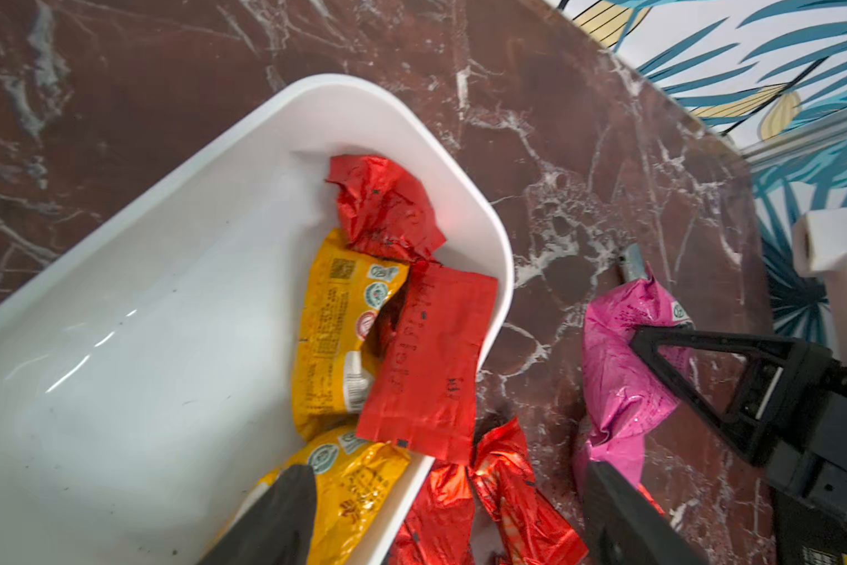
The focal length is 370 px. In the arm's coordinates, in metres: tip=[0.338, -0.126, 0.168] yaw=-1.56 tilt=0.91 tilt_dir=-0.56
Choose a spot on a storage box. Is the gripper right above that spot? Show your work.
Storage box: pixel (117, 367)
Spot straight below the gripper: (310, 423)
Offset right in the picture ~ -0.086 m
Offset up in the picture ~ 0.026 m
Picture right, in the arm's axes = (cos(yaw), sin(yaw)) = (cos(-1.56), sin(-1.56)) = (0.011, -1.000)
Picture up, in the arm's axes = (-sin(yaw), cos(yaw)) = (1.000, 0.011)
Move = offset right * picture right + offset up * picture up = -0.086 * (0.011, -1.000) + 0.026 * (1.000, 0.011) = (0.025, 0.086) m
Goal = tip + move = (0.338, -0.126) + (0.025, 0.086) = (0.363, -0.040) m
Distance to move = sqrt(0.025**2 + 0.086**2) = 0.090 m
Lined up (within 0.02 m)? 0.090 >= 0.02, so no
